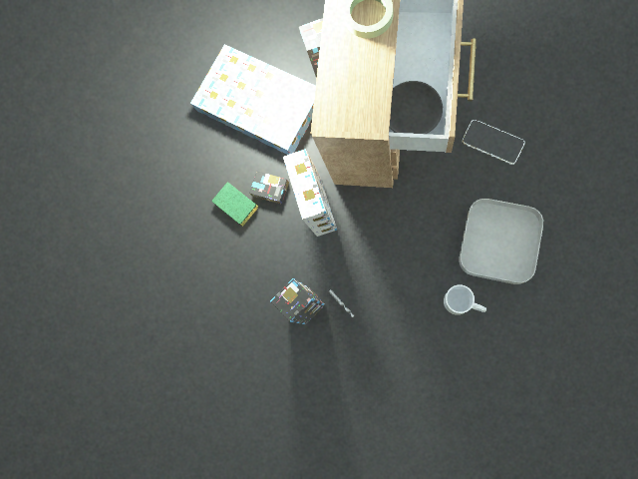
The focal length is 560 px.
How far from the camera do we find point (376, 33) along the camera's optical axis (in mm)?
1166

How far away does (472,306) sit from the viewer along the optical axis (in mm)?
1316

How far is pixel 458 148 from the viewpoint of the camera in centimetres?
147.4

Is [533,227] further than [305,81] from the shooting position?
No

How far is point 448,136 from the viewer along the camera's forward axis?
1.15 metres

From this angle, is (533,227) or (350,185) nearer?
(533,227)

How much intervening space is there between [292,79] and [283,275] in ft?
1.74

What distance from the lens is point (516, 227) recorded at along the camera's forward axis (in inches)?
55.52

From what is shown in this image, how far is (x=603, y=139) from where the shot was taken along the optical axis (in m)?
1.42

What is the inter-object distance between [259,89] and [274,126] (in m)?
0.12

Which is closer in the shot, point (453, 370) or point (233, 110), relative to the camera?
point (453, 370)

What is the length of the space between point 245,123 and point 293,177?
30.7cm

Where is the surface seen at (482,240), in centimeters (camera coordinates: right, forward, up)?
(42.0, 141.7, -0.4)

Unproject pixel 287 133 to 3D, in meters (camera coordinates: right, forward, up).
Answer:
(-0.083, 1.498, 0.283)

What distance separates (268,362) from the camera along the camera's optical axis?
145.1cm

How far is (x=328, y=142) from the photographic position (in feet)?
3.89

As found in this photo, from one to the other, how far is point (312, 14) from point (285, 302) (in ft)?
2.82

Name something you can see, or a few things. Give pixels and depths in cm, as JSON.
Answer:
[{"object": "box", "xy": [297, 302], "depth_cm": 126.4}, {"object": "tray", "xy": [501, 240], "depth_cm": 141.0}, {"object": "mug", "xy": [461, 300], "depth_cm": 139.8}, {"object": "sponge", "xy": [234, 204], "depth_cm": 151.3}]
